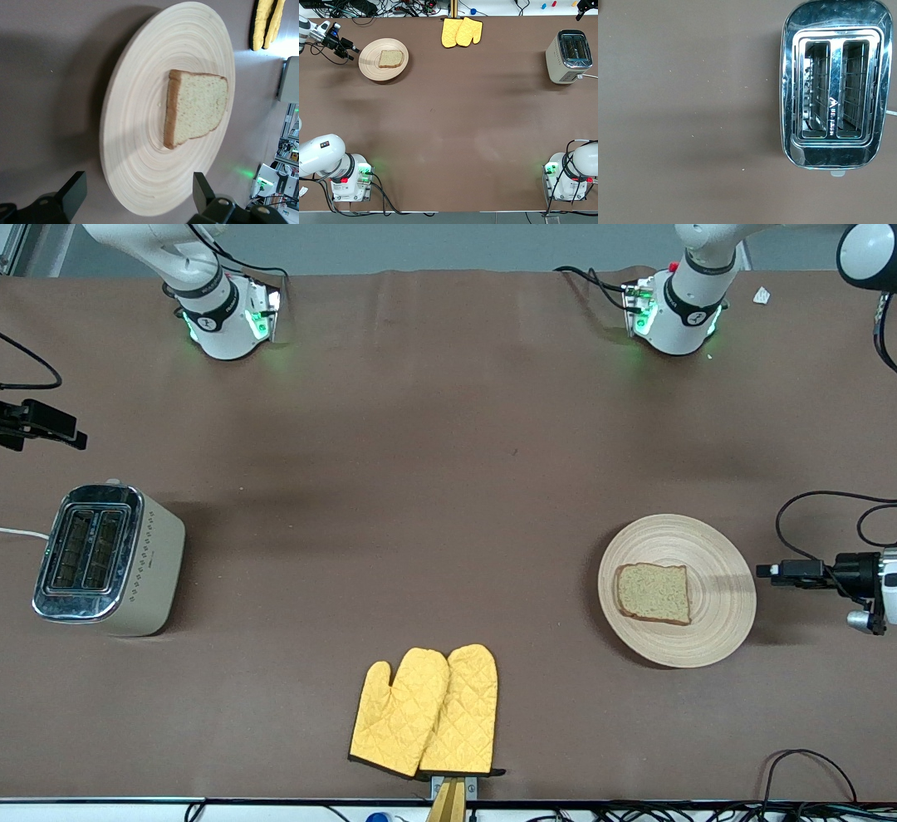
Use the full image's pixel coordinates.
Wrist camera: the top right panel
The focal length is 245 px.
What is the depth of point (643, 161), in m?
0.612
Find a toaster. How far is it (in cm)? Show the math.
Pixel: (836, 84)
Opposite edges: (780, 82), (889, 84)
Size in the image = √((889 − 780)² + (84 − 82)²) = 109 px
Actual size ≈ 15.4 cm
Depth = focal length × actual size ÷ size in the image = 245 × 15.4 ÷ 109 = 34.6 cm
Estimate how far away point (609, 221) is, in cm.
67.2
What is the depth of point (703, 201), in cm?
62.5
